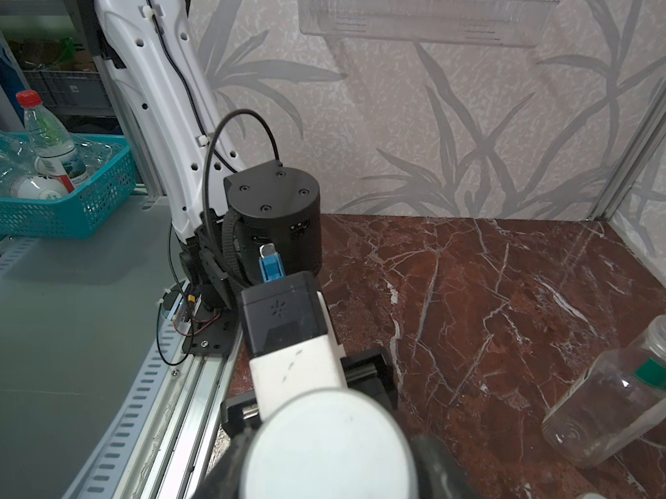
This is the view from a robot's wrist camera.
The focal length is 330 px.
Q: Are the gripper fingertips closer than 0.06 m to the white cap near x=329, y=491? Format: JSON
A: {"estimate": true}
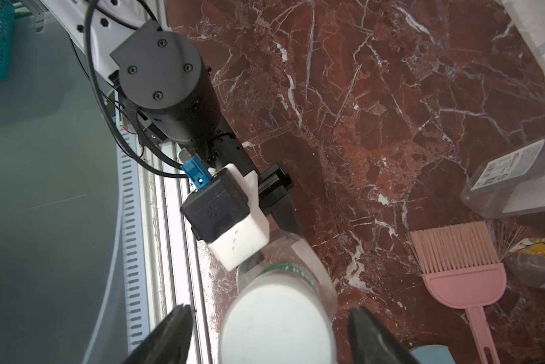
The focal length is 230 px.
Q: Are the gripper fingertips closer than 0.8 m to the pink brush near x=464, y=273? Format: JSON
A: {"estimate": true}
